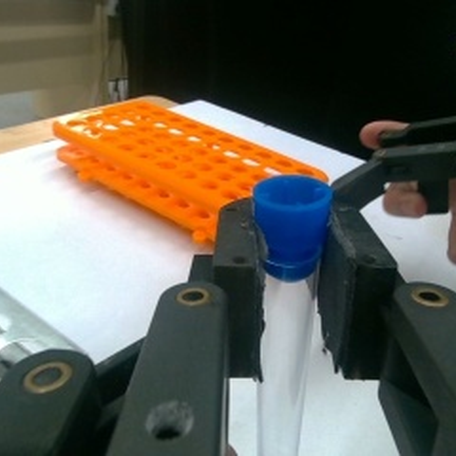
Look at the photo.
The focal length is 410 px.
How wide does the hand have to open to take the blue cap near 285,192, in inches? 0.6 inches
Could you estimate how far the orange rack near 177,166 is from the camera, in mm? 350 millimetres
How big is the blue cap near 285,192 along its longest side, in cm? 2.7 centimetres
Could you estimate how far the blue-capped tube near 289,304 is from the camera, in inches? 4.0 inches
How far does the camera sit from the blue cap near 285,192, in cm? 10.9 centimetres
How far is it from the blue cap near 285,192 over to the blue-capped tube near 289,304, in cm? 2.9 centimetres
